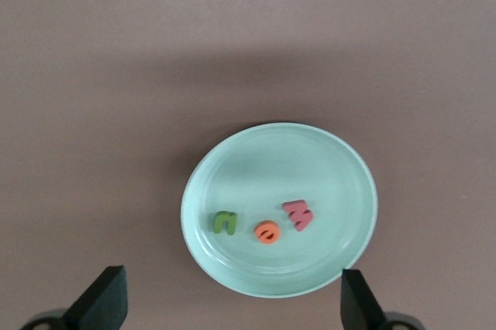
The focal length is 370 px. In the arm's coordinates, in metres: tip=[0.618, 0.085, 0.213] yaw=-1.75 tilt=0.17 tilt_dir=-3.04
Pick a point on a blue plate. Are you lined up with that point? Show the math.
Blue plate: at (272, 165)
Spot straight below the gripper: (238, 147)
Gap right in the picture ≈ 0.035 m
Gap up in the picture ≈ -0.022 m
Picture right, in the arm's axes = (cos(yaw), sin(yaw)) = (cos(-1.75), sin(-1.75)) = (-0.178, -0.984)
Picture up, in the arm's axes = (-sin(yaw), cos(yaw)) = (0.984, -0.178)
Move = gap right * picture right + gap up * picture up = 0.035 * (-0.178, -0.984) + (-0.022) * (0.984, -0.178) = (-0.028, -0.031) m
New position = tip + move = (0.618, 0.085) + (-0.028, -0.031) = (0.590, 0.054) m
Distance to move = sqrt((-0.028)^2 + (-0.031)^2) = 0.042 m
Lined up (within 0.02 m)? 0.042 >= 0.02, so no
